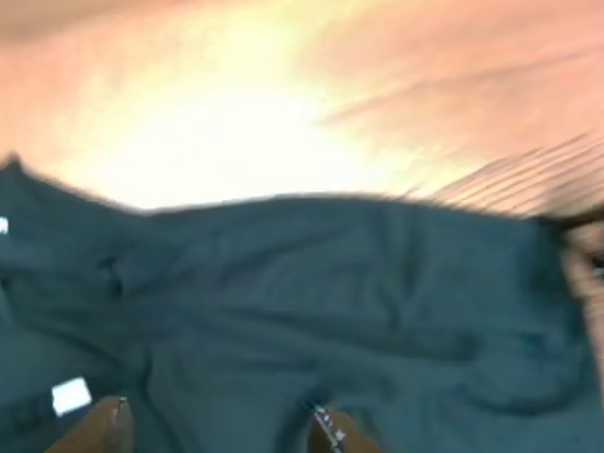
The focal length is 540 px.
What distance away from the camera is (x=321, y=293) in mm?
497

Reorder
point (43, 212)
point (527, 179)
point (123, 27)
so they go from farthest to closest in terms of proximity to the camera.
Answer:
1. point (527, 179)
2. point (123, 27)
3. point (43, 212)

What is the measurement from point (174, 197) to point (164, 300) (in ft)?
0.311

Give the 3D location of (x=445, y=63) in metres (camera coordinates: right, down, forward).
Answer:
(0.147, -0.170, 0.590)

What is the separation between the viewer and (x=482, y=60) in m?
0.602

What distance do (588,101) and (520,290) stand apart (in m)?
0.229

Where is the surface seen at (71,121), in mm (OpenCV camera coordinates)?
(-215, -99, 479)

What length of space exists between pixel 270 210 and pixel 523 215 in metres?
0.255

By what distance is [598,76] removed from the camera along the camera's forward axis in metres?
0.632

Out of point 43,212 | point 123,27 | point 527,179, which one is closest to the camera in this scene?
point 43,212

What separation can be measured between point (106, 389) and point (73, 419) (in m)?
0.035

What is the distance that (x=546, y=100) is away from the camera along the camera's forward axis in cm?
60.9

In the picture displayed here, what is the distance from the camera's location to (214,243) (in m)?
0.484

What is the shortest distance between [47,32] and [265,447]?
1.422 ft

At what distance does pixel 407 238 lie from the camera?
20.89 inches

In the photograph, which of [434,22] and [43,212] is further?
[434,22]

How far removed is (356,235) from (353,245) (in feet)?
0.034

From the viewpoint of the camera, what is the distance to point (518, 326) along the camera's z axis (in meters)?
0.534

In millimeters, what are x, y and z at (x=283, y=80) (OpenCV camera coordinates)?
(-20, -146, 541)

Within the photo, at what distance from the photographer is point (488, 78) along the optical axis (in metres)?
0.599

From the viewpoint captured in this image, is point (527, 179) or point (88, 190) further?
point (527, 179)

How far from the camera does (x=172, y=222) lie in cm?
47.9
